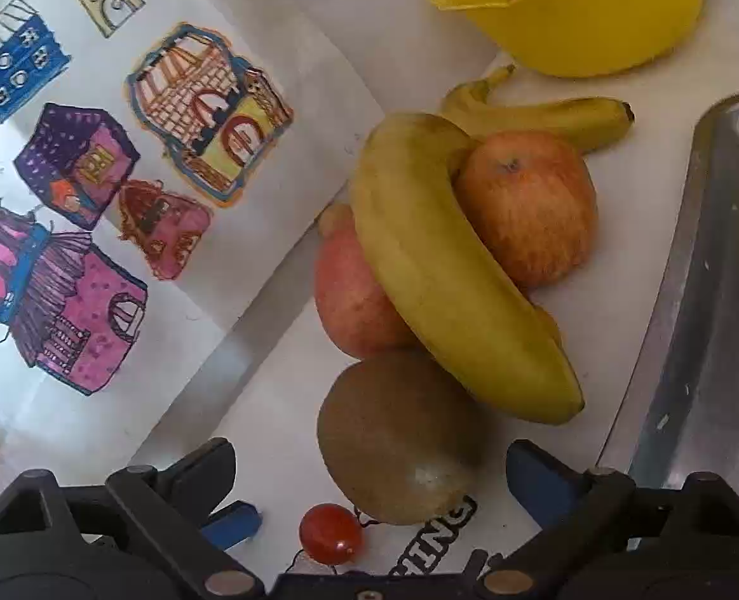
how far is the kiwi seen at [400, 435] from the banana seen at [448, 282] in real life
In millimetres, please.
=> roughly 51 millimetres
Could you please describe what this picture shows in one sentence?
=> A gripper is positioned over a white surface with a pile of fruit, including bananas, reddish apple-like fruits and a brown kiwi, along with a small red tomato, beside colourful drawings of houses, a yellow object and a metal tray.
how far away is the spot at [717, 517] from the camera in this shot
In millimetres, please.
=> roughly 63 millimetres
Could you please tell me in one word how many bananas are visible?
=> Two
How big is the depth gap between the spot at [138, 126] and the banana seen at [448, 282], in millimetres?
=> roughly 99 millimetres
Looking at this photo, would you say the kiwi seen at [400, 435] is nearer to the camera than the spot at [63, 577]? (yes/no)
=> no
